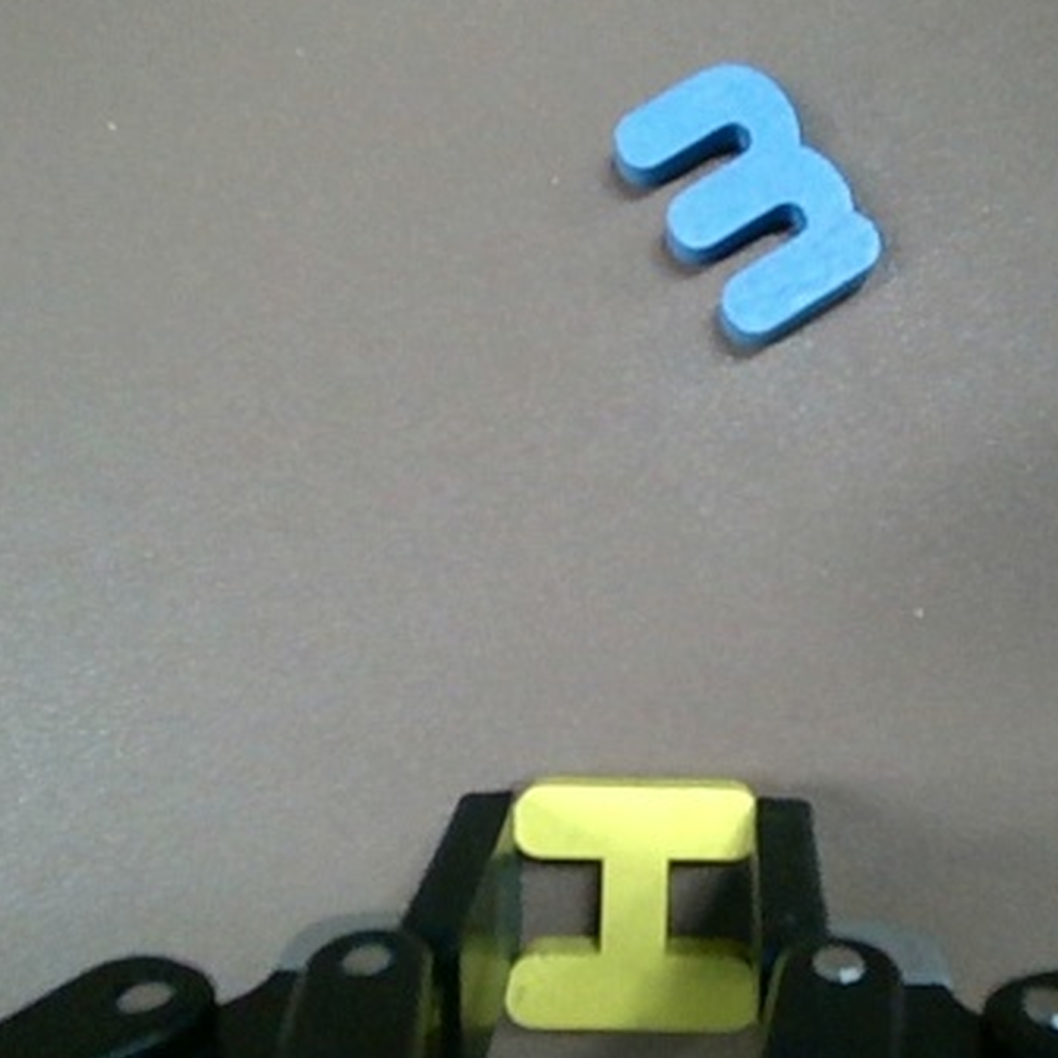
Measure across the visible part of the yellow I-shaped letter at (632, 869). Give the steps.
True size ≈ 2.9 cm
Edge pixels: (632, 782), (632, 1028)
Size in the image = 1028 - 782 = 246 px
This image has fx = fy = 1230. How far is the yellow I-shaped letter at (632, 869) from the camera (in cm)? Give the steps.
Depth = focal length * true size / size in the image = 1230 * 2.9 / 246 = 14.5 cm
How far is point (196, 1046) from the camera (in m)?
0.11
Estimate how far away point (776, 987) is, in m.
0.12
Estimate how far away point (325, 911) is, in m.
0.16
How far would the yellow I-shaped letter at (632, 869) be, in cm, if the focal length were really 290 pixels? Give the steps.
Depth = focal length * true size / size in the image = 290 * 2.9 / 246 = 3.4 cm
